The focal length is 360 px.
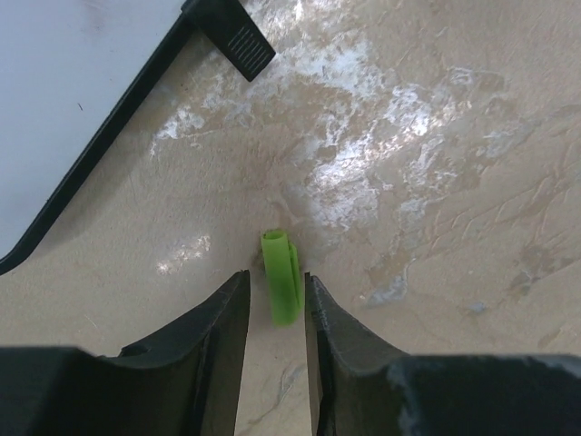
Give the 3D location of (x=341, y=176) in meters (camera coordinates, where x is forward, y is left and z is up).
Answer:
(0.146, -0.019, 0.018)

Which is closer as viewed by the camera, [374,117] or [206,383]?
[206,383]

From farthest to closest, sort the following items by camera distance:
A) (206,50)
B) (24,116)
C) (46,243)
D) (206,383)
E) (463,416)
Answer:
(46,243), (206,50), (24,116), (206,383), (463,416)

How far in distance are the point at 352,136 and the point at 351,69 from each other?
2.5 centimetres

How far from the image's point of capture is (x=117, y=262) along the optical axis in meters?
0.152

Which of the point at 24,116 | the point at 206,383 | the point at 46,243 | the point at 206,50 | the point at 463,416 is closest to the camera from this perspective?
the point at 463,416

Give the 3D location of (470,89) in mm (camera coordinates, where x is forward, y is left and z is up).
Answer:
(138, -69, 52)

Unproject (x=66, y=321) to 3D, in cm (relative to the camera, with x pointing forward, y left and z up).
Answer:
(16.0, 10.5, -4.6)

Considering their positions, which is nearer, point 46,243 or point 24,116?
point 24,116

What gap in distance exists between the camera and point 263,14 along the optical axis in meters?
0.124

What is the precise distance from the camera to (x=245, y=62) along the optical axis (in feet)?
0.356

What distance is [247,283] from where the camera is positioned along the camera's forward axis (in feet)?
0.453

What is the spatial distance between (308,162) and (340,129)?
0.018 m

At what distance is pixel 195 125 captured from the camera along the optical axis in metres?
0.135

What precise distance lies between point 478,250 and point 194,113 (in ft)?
0.452

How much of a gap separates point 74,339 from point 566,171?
0.235 meters

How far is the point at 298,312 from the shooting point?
158 mm

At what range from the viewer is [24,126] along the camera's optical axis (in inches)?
3.84

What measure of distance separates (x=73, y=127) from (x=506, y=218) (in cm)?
17.2

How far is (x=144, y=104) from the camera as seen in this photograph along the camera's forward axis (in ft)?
0.430

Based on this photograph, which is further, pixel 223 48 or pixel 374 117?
pixel 374 117

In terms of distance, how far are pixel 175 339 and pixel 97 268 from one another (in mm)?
100

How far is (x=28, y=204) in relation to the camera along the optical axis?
11.2cm
